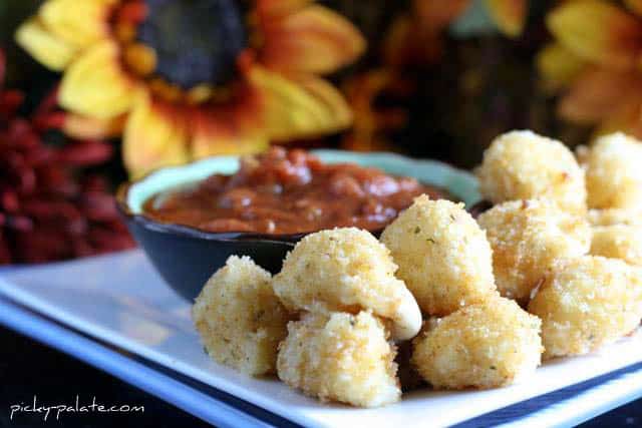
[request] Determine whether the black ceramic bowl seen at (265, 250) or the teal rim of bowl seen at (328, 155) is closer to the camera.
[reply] The black ceramic bowl
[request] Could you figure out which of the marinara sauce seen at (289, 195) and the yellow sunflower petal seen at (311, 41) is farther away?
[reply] The yellow sunflower petal
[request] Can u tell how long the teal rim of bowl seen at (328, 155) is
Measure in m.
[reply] Roughly 0.116 m
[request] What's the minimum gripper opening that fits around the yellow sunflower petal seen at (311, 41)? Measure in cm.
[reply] Roughly 2.6 cm
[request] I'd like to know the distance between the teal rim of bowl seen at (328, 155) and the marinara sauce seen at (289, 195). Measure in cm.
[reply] Roughly 6.5 cm
